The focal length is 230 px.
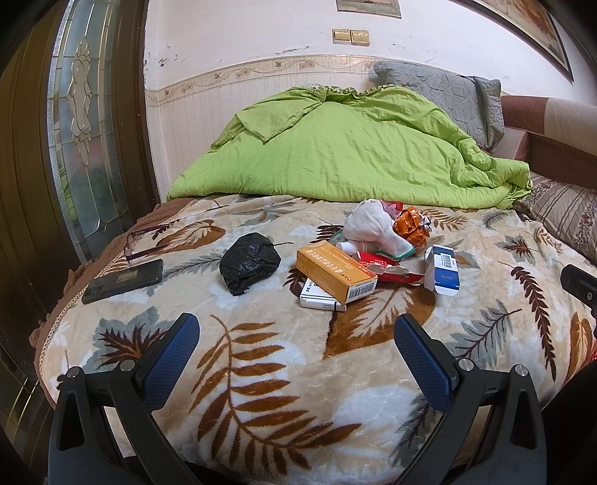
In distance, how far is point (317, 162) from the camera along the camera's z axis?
24.19 inches

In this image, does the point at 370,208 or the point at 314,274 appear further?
the point at 370,208

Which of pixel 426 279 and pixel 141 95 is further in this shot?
pixel 141 95

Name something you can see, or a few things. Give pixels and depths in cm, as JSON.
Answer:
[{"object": "leaf-patterned blanket", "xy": [261, 373], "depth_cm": 17.7}, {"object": "torn red packet", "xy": [392, 270], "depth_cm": 25.8}, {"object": "white box", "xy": [321, 296], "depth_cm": 24.4}, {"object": "green duvet", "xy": [346, 157], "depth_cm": 62.6}, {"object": "orange box", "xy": [335, 270], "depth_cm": 24.8}, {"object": "blue-and-white box", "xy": [441, 270], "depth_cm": 24.2}]

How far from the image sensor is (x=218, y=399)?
15.4 cm

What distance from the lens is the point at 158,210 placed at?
0.60 meters

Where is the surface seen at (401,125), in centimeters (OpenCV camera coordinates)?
(38.0, -45.3, 69.1)

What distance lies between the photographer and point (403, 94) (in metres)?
0.67

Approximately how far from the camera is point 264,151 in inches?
24.91

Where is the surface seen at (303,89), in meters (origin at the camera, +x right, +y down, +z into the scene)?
(0.022, -0.576, 0.684)

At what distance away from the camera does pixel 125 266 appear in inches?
13.26

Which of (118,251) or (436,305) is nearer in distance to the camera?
(436,305)

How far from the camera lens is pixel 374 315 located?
232mm

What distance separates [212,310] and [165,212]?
477mm

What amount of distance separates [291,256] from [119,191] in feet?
2.96

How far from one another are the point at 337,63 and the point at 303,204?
752 mm

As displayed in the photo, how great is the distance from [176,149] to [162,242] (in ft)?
2.75

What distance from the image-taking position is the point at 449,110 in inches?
26.84
